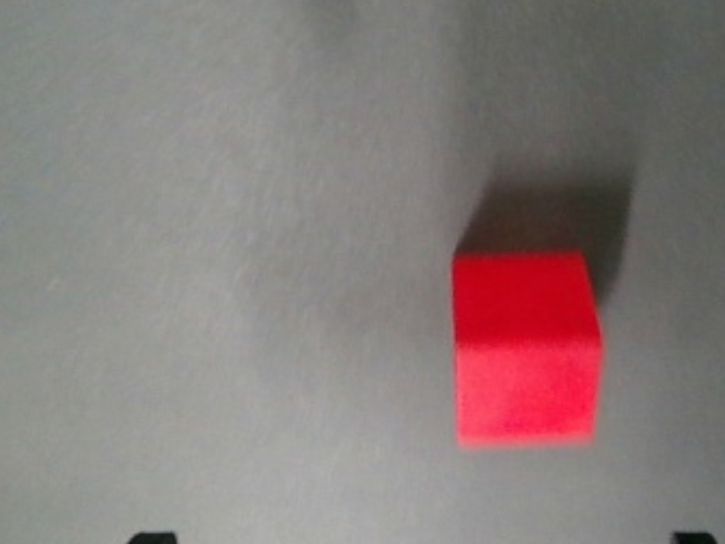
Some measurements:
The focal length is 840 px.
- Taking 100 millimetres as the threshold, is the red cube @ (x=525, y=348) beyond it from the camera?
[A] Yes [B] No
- [A]
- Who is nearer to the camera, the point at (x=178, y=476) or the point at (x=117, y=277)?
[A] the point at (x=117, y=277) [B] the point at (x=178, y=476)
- [A]
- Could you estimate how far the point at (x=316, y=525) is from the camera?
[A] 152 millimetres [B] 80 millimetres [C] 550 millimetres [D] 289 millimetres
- [D]
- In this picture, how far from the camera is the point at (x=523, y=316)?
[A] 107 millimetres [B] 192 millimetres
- [B]
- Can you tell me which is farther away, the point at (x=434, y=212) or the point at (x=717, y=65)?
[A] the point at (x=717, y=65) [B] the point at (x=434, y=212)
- [B]
